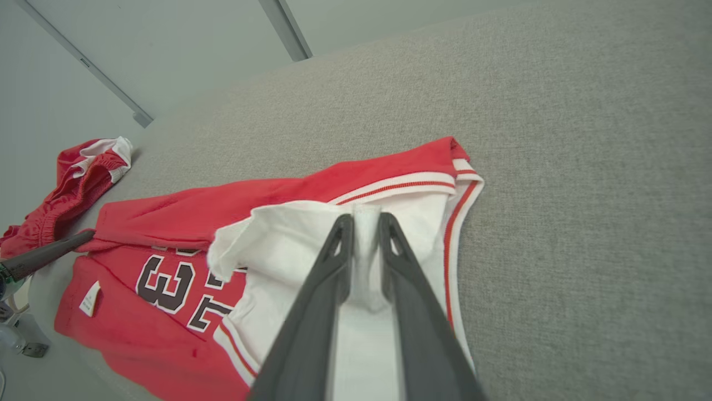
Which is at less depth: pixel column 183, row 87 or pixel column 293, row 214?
Pixel column 293, row 214.
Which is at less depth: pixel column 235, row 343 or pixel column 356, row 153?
Pixel column 235, row 343.
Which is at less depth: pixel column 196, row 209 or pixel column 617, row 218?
Pixel column 617, row 218.
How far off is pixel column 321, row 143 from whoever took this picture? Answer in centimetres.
24.1 cm.
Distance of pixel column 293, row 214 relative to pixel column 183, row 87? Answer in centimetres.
112.7 cm.
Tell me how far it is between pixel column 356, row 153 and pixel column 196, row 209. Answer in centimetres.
14.9 cm.
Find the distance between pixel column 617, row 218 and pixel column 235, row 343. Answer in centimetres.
21.2 cm.
